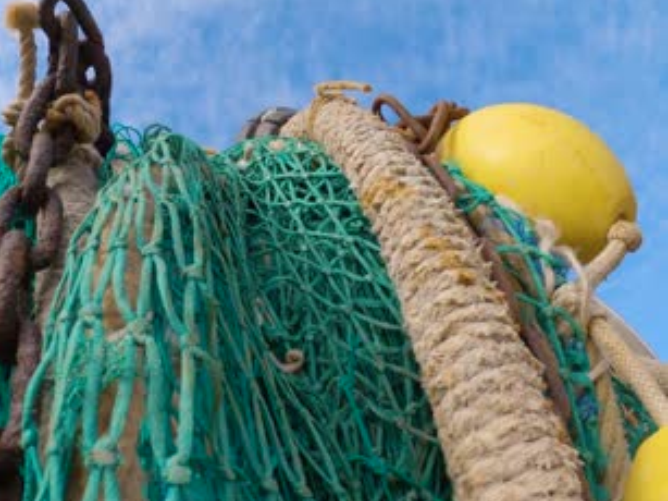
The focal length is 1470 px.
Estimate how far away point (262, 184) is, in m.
2.06
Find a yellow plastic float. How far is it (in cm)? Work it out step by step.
Position in the image: (545, 168)
Endpoints: (462, 120), (634, 218)
Size in the image = √((634 − 462)² + (218 − 120)²) = 198 px
Actual size ≈ 26.0 cm
Distance from the camera = focal length × actual size / size in the image = 1470 × 26.0 / 198 = 193.0 cm
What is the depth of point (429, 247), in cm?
174.8
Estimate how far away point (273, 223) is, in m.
1.95
